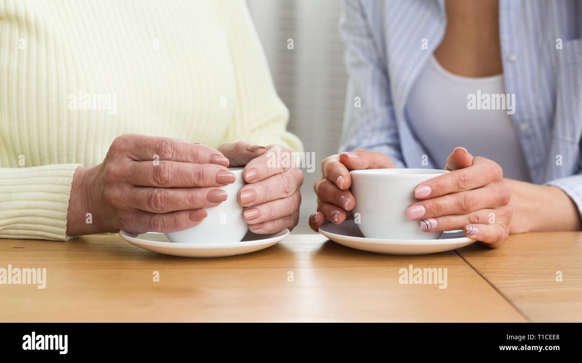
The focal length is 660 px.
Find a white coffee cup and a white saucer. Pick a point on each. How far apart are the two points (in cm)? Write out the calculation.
White coffee cup: pixel (388, 202), depth ≈ 60.7 cm
White saucer: pixel (203, 249), depth ≈ 58.6 cm
Gap across the image ≈ 17.3 cm
Depth gap = 60.7 − 58.6 = 2.1 cm
Total distance = √(gap across the image² + depth gap²) = √(17.3² + 2.1²) = 17.4 cm
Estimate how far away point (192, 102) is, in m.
0.907
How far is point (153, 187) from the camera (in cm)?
59.7
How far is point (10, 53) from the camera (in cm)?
74.7
